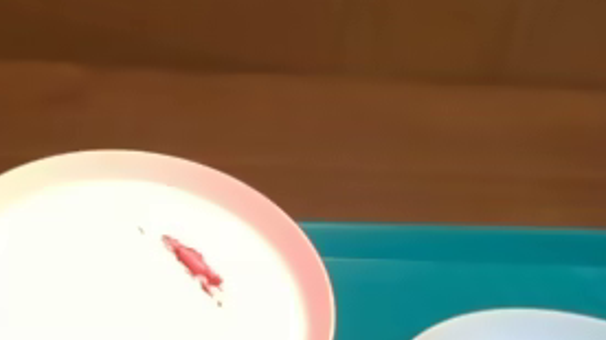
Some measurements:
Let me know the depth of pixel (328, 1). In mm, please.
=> 604mm
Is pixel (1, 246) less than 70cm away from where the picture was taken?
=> Yes
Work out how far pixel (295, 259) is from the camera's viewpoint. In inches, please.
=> 14.0in
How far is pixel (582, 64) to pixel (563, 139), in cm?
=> 12.4cm
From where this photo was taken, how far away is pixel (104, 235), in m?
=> 0.357m
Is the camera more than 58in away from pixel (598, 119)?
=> No
